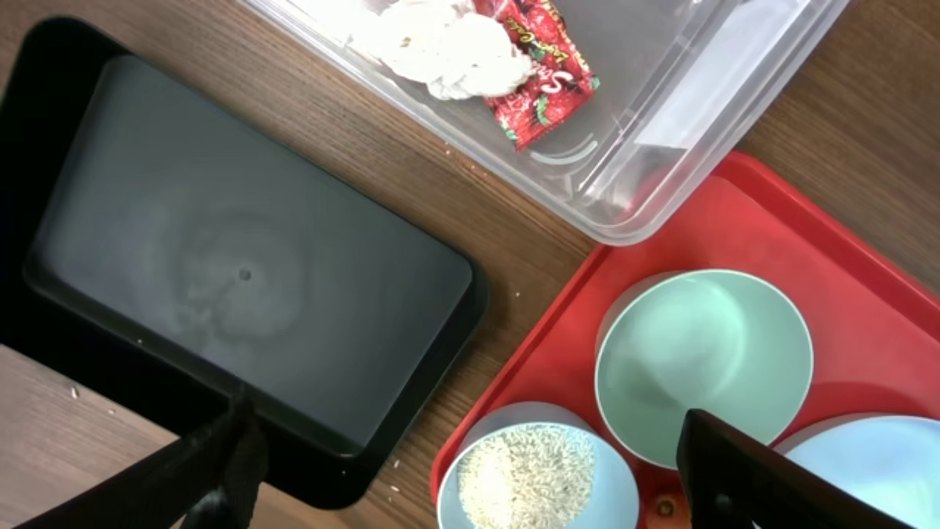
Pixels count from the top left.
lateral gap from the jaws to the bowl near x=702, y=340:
Right by 149 millimetres.
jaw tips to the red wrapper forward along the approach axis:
201 millimetres.
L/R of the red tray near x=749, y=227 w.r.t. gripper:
Right.
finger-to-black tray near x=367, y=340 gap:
224 millimetres.
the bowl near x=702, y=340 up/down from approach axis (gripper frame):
Down by 105 millimetres.
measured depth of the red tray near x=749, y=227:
291 millimetres.
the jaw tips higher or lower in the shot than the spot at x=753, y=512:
Higher.
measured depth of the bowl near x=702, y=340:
305 millimetres.
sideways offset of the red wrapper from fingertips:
Right by 33 millimetres.
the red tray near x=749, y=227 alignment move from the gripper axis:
Right by 171 millimetres, then down by 34 millimetres.
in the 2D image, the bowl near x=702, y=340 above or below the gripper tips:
Above.
